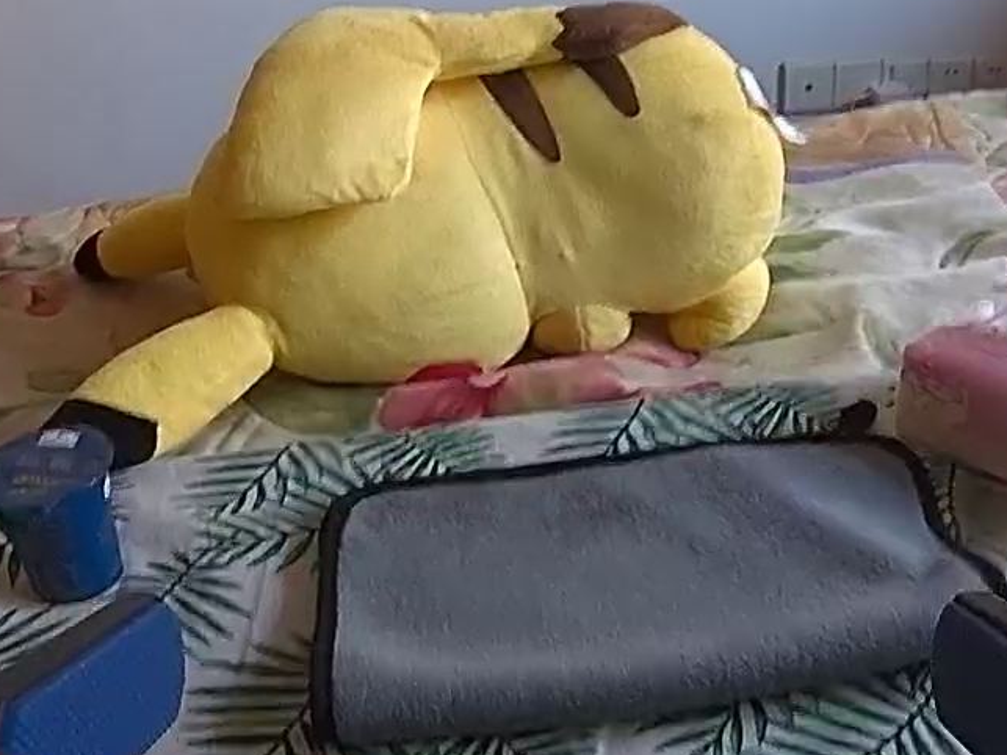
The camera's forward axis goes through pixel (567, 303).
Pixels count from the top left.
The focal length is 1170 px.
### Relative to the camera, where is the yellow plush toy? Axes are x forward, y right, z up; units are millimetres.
(694, -43, 57)

